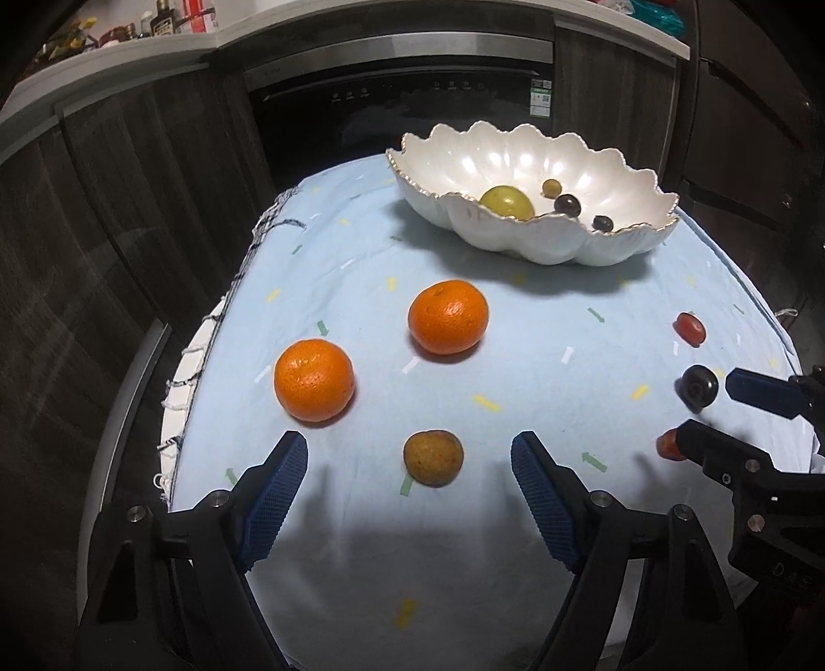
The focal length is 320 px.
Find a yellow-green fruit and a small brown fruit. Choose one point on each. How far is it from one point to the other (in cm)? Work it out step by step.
Yellow-green fruit: at (506, 202), depth: about 21.3 cm
Small brown fruit: at (433, 456), depth: about 12.8 cm
Offset across the image: about 16.8 cm
Depth offset = 21.3 - 12.8 = 8.5 cm
Straight-line distance = sqrt(offset across the image^2 + depth offset^2) = sqrt(16.8^2 + 8.5^2) = 18.8 cm
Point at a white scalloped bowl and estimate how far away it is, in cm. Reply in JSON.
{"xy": [536, 238], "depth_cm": 17.8}
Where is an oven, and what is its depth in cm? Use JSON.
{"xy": [402, 98], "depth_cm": 44.1}
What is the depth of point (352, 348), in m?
0.194
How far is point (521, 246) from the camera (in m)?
0.195
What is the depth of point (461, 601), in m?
0.103
